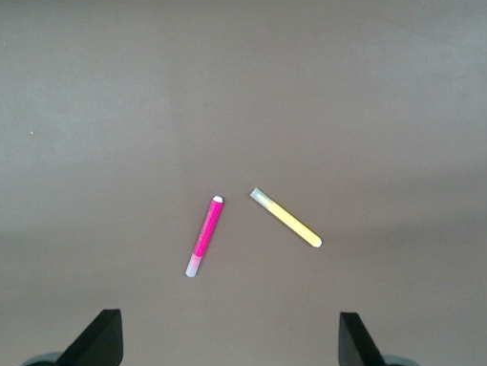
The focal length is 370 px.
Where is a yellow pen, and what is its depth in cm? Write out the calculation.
Pixel: (265, 202)
Edge pixels: (253, 191), (320, 245)
Apparent span = √((320 - 253)² + (245 - 191)²) = 86 px
True span ≈ 13.3 cm
Depth = focal length · true span / apparent span = 370 · 13.3 / 86 = 57.2 cm
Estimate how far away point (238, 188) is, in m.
0.565
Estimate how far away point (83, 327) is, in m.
0.602
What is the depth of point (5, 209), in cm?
57.3
